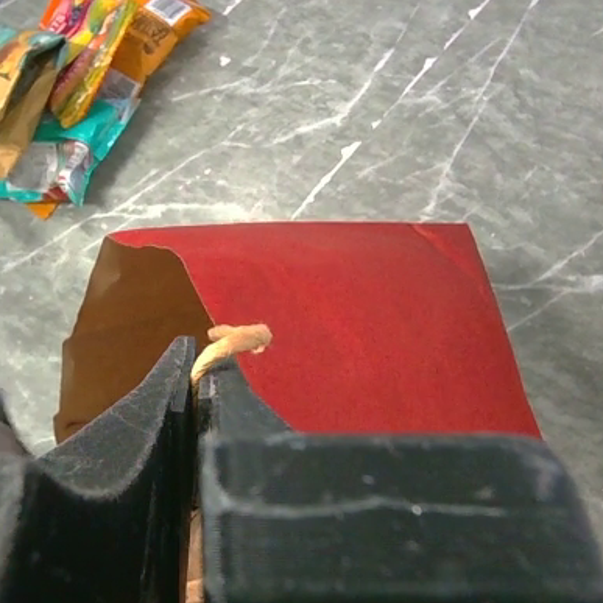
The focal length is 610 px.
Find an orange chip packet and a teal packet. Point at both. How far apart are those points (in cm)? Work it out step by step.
Orange chip packet: pixel (169, 14), depth ≈ 63.5 cm
Teal packet: pixel (61, 159), depth ≈ 59.0 cm
Gap across the image ≈ 18.8 cm
Depth gap = 63.5 - 59.0 = 4.5 cm
Total distance = √(gap across the image² + depth gap²) = √(18.8² + 4.5²) = 19.3 cm
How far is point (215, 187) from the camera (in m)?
0.59
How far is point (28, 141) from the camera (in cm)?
58.1
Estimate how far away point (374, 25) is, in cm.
61.9
